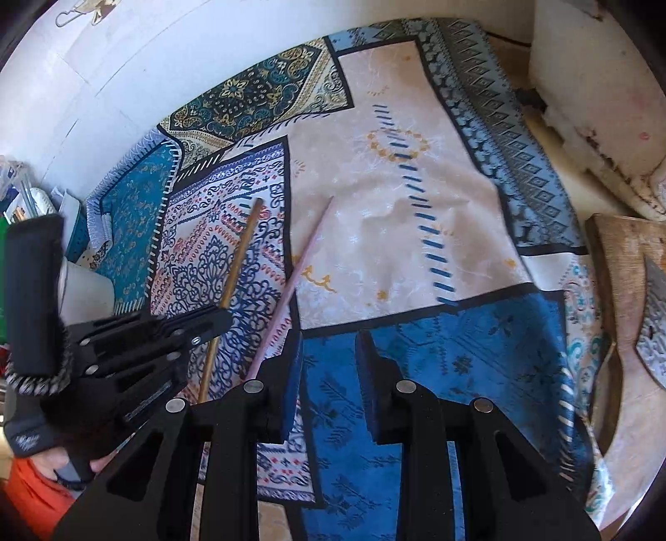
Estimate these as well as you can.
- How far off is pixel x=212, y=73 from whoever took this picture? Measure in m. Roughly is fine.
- 0.21 meters.
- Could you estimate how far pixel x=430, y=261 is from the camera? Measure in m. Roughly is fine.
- 0.16 meters.
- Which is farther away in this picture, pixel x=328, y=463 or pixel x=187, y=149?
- Pixel x=187, y=149.
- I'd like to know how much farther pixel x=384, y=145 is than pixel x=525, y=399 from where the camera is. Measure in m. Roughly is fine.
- 0.08 meters.
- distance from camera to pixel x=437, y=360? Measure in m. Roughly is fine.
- 0.14 meters.
